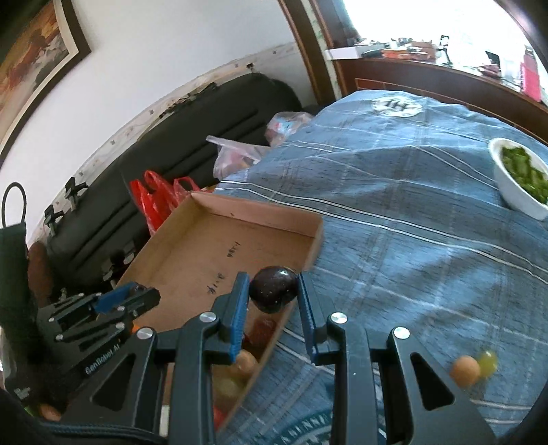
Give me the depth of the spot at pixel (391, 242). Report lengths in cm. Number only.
19
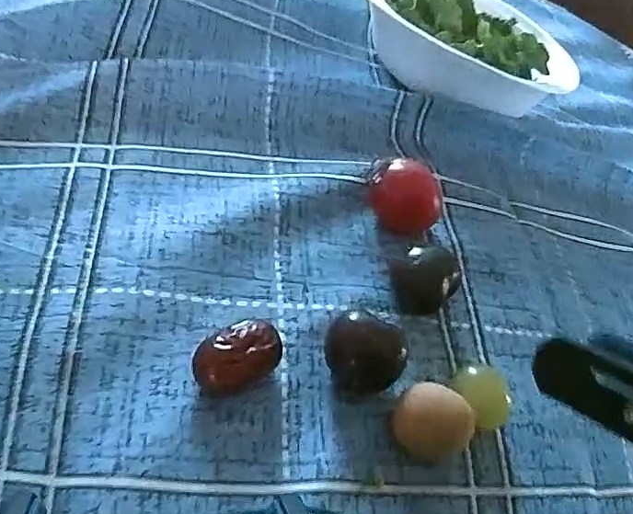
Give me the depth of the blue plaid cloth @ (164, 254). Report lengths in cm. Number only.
21
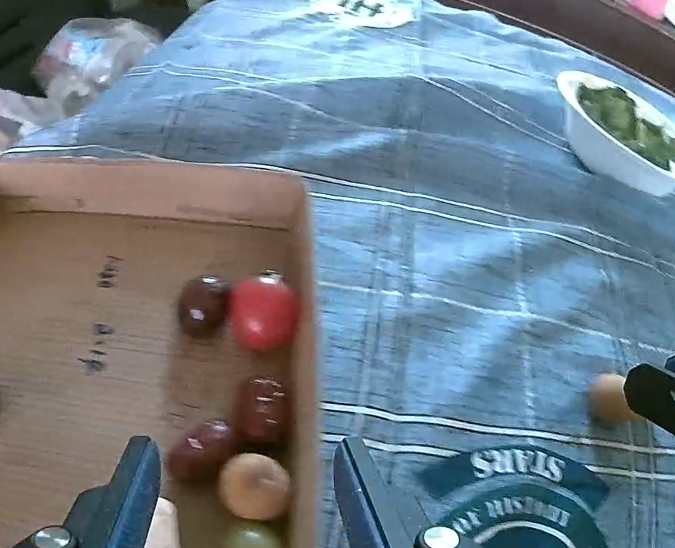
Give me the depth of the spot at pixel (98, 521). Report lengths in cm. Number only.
7
